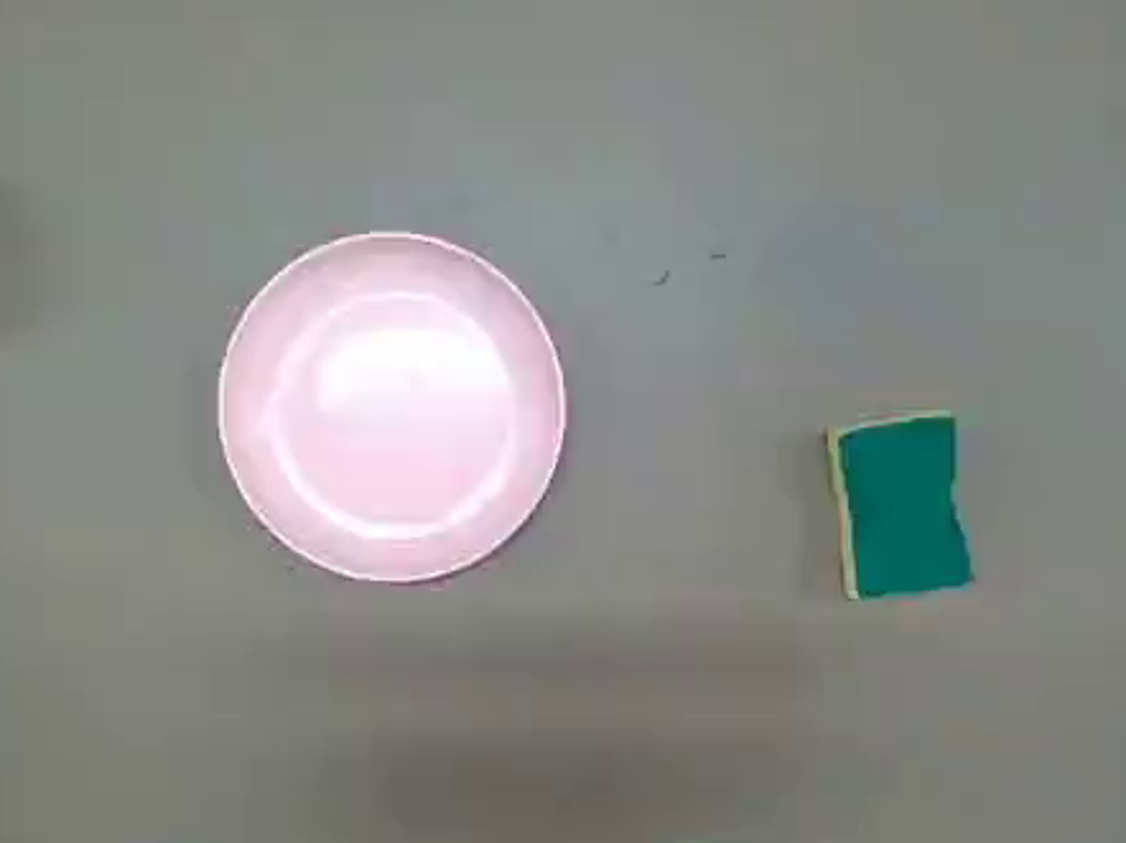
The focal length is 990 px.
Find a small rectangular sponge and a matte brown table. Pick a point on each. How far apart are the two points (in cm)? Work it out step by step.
Small rectangular sponge: pixel (900, 508), depth ≈ 56.8 cm
Matte brown table: pixel (1104, 169), depth ≈ 56.5 cm
Offset across the image ≈ 22.9 cm
Depth offset = 56.8 − 56.5 = 0.3 cm
Distance = √(offset across the image² + depth offset²) = √(22.9² + 0.3²) = 22.9 cm
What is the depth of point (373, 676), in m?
0.60
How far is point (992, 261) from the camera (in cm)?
57.2
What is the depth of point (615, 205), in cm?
57.1
